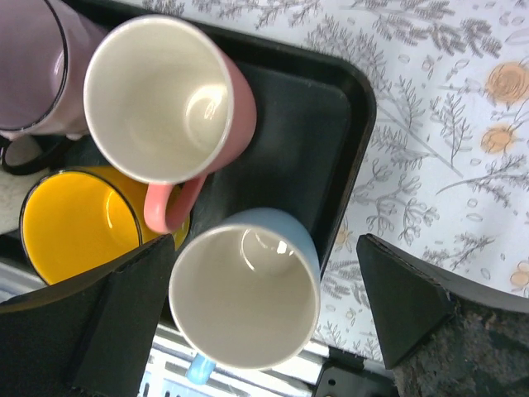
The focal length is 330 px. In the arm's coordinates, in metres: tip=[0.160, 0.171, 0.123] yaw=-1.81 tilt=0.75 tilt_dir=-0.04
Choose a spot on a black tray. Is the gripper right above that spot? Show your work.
Black tray: at (298, 167)
Going straight down, the gripper lands at: (273, 233)
Gap right in the picture ≈ 0.004 m
Gap up in the picture ≈ 0.031 m
Picture right, in the arm's axes = (cos(yaw), sin(yaw)) = (cos(-1.81), sin(-1.81)) = (-0.237, -0.972)
Picture up, in the arm's axes = (-sin(yaw), cos(yaw)) = (0.972, -0.237)
Move = gap right · picture right + gap up · picture up = 0.004 · (-0.237, -0.972) + 0.031 · (0.972, -0.237) = (0.029, -0.011) m
Goal = tip + move = (0.160, 0.171) + (0.029, -0.011) = (0.189, 0.160) m
Distance to move = √(0.029² + (-0.011)²) = 0.031 m
Lined up (within 0.02 m)? 0.031 ≥ 0.02, so no
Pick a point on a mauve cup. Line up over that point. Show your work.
Mauve cup: at (48, 43)
Going straight down, the gripper lands at: (273, 233)
Gap right in the picture ≈ -0.187 m
Gap up in the picture ≈ 0.127 m
Picture right, in the arm's axes = (cos(yaw), sin(yaw)) = (cos(-1.81), sin(-1.81)) = (-0.237, -0.972)
Picture up, in the arm's axes = (-sin(yaw), cos(yaw)) = (0.972, -0.237)
Move = gap right · picture right + gap up · picture up = -0.187 · (-0.237, -0.972) + 0.127 · (0.972, -0.237) = (0.168, 0.152) m
Goal = tip + move = (0.160, 0.171) + (0.168, 0.152) = (0.328, 0.323) m
Distance to move = √(0.168² + 0.152²) = 0.227 m
Lined up to begin with (within 0.02 m)? 0.227 ≥ 0.02, so no
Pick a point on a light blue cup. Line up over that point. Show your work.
Light blue cup: at (245, 281)
Going straight down, the gripper lands at: (273, 233)
Gap right in the picture ≈ -0.033 m
Gap up in the picture ≈ -0.053 m
Picture right, in the arm's axes = (cos(yaw), sin(yaw)) = (cos(-1.81), sin(-1.81)) = (-0.237, -0.972)
Picture up, in the arm's axes = (-sin(yaw), cos(yaw)) = (0.972, -0.237)
Move = gap right · picture right + gap up · picture up = -0.033 · (-0.237, -0.972) + (-0.053) · (0.972, -0.237) = (-0.044, 0.045) m
Goal = tip + move = (0.160, 0.171) + (-0.044, 0.045) = (0.116, 0.216) m
Distance to move = √((-0.044)² + 0.045²) = 0.063 m
Lined up to begin with (within 0.02 m)? 0.063 ≥ 0.02, so no
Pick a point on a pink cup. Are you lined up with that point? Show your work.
Pink cup: at (171, 115)
Going straight down, the gripper lands at: (273, 233)
Gap right in the picture ≈ -0.087 m
Gap up in the picture ≈ 0.070 m
Picture right, in the arm's axes = (cos(yaw), sin(yaw)) = (cos(-1.81), sin(-1.81)) = (-0.237, -0.972)
Picture up, in the arm's axes = (-sin(yaw), cos(yaw)) = (0.972, -0.237)
Move = gap right · picture right + gap up · picture up = -0.087 · (-0.237, -0.972) + 0.070 · (0.972, -0.237) = (0.089, 0.068) m
Goal = tip + move = (0.160, 0.171) + (0.089, 0.068) = (0.249, 0.239) m
Distance to move = √(0.089² + 0.068²) = 0.112 m
Lined up (within 0.02 m)? 0.112 ≥ 0.02, so no
